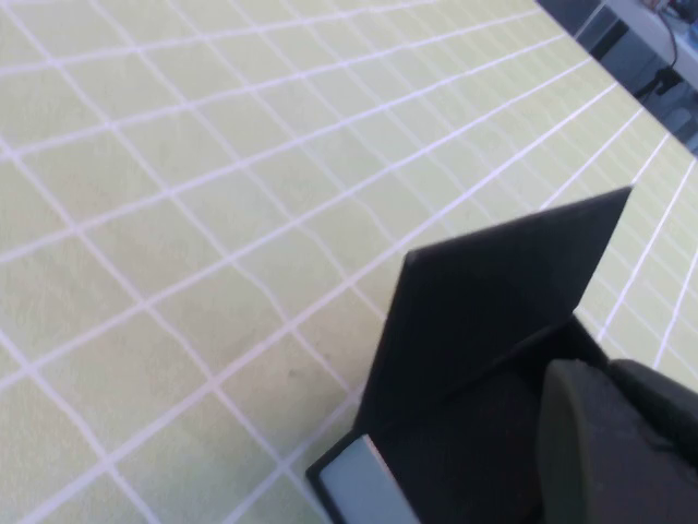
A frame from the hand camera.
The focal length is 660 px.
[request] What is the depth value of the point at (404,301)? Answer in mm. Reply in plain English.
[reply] 201 mm from the camera.
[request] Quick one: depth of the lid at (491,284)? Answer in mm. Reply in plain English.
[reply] Roughly 238 mm from the viewpoint.
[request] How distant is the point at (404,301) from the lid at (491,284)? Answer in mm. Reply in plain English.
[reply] About 52 mm.
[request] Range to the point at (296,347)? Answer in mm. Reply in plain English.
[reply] About 274 mm.
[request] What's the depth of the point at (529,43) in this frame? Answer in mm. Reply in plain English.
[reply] The depth is 654 mm.
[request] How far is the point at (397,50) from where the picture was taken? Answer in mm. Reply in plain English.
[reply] Estimated at 492 mm.
